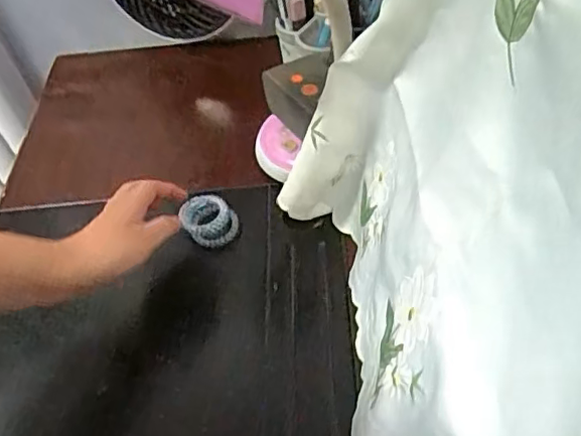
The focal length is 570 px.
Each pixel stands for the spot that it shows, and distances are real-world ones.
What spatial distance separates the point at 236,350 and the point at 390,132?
0.281m

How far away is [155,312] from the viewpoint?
0.629 m

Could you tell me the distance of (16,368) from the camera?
1.913 feet

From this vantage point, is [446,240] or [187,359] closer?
[446,240]

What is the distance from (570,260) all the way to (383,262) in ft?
0.676

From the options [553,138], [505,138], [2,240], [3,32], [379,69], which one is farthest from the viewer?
[3,32]

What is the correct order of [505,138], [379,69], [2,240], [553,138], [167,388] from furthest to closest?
[167,388] > [379,69] > [2,240] > [505,138] > [553,138]

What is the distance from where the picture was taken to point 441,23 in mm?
494

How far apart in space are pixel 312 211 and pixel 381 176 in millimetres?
121

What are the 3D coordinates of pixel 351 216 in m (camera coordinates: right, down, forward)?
(0.066, -0.001, 0.602)

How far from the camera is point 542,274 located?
308mm

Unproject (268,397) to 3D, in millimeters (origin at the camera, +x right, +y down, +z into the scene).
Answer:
(-21, 186, 594)

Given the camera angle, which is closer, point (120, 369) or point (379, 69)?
point (379, 69)

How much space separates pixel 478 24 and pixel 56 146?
1015 mm

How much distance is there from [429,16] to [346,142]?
15.0cm

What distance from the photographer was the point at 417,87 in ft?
1.647

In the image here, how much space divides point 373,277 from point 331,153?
0.464 ft

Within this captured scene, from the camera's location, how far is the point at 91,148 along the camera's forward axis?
4.019 feet

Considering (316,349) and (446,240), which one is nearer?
(446,240)

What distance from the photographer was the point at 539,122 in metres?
0.342

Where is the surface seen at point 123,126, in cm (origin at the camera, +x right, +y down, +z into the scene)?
(-30.9, -17.1, 115.5)

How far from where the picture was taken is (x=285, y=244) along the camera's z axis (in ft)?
2.064

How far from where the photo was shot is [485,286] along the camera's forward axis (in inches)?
13.83
